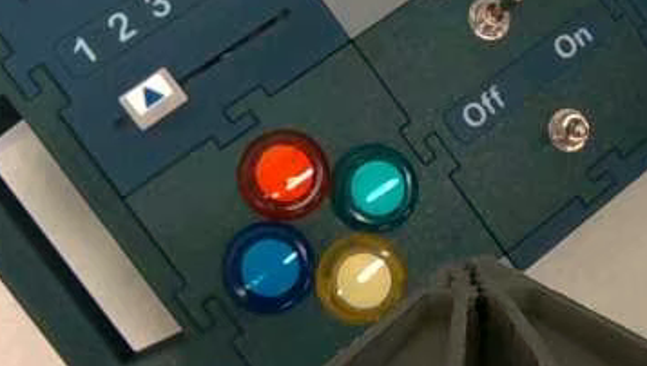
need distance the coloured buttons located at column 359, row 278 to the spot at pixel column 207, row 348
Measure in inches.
approximately 2.3 inches
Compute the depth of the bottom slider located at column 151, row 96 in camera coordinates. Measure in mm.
approximately 277 millimeters
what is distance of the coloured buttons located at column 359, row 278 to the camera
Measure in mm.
approximately 282 millimeters
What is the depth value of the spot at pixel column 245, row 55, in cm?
approximately 29.0 centimeters
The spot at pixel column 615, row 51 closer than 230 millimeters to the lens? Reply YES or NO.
NO
